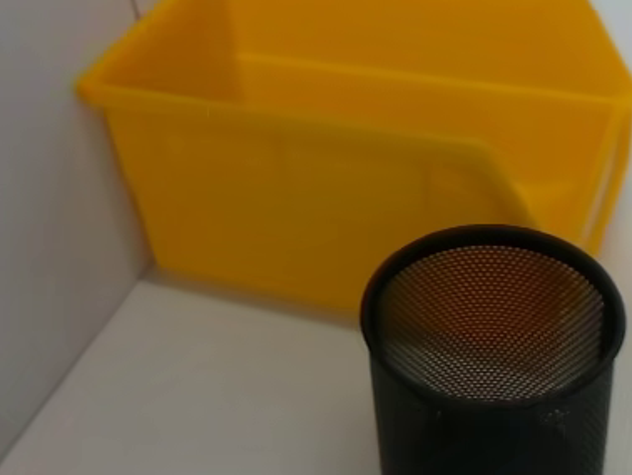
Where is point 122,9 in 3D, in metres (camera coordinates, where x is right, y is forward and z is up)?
(-0.088, 0.459, 0.104)

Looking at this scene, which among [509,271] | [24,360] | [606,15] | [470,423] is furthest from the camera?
[606,15]

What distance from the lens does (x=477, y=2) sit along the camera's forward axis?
0.477m

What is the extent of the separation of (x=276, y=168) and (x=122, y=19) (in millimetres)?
108

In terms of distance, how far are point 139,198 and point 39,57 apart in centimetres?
9.1

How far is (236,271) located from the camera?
1.593 ft

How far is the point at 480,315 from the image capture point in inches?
15.09

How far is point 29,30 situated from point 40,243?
90 mm

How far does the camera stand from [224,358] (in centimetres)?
46.6

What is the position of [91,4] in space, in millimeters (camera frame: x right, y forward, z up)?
(-97, 436, 101)

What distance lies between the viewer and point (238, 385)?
45.3cm

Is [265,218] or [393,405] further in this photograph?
[265,218]

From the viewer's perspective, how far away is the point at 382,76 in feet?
1.709

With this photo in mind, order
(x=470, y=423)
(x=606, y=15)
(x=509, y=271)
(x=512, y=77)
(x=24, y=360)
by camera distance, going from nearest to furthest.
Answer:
(x=470, y=423), (x=509, y=271), (x=24, y=360), (x=512, y=77), (x=606, y=15)

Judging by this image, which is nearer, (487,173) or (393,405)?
(393,405)

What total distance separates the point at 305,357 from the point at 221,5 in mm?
189

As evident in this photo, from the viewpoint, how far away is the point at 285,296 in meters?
0.485

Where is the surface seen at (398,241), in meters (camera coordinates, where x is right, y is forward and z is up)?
(0.034, 0.422, -0.002)

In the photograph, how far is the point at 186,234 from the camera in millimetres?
482

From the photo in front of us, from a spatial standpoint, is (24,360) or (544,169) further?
(544,169)

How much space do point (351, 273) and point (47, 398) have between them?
0.483 ft

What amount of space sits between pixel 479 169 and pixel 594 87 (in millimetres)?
138

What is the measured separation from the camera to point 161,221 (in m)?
0.483
